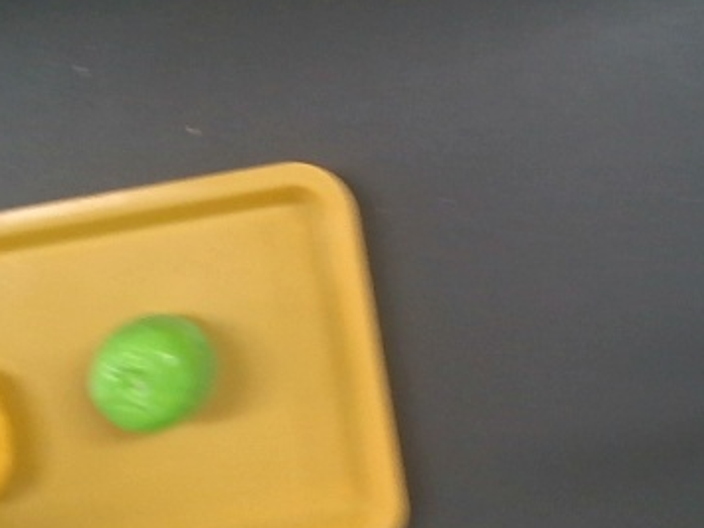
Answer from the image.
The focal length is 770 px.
[request] What is the depth value of the spot at (222, 143)? Round it.
[reply] Around 51 cm.
[request] Where along the depth axis is the spot at (665, 418), counting from the camera? Round it.
[reply] Around 53 cm.
[request] What's the depth of the spot at (222, 18) in this frame? Round it.
[reply] Around 50 cm.
[request] Distance of the spot at (631, 8) from the lens? Round it.
[reply] Around 52 cm.
[request] what is distance of the spot at (542, 129) to the camera
Round it.
[reply] Around 52 cm.
[request] I'd like the distance from the camera to the spot at (396, 283). Round it.
[reply] Around 52 cm.
[request] Please tell me the depth of the spot at (614, 14) as seen from the camera. Round it.
[reply] Around 51 cm.
